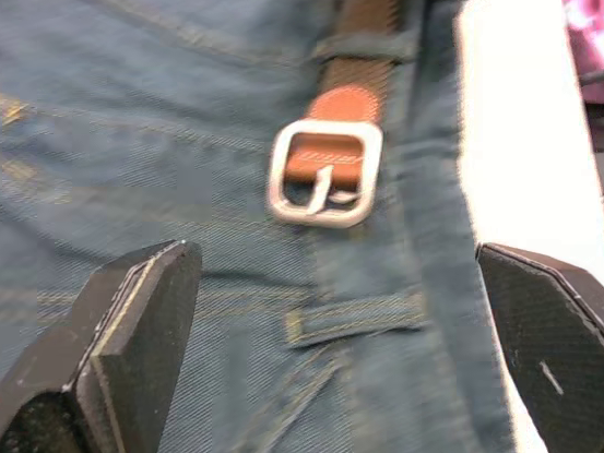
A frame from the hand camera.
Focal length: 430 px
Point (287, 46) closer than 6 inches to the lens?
No.
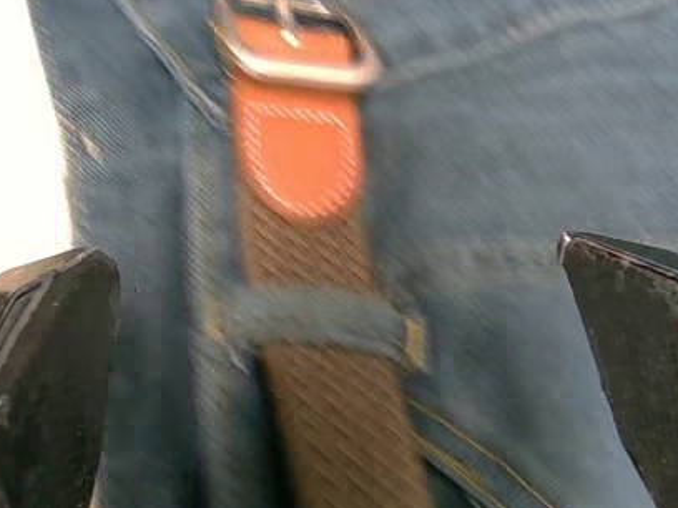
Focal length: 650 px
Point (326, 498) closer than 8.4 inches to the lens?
Yes.
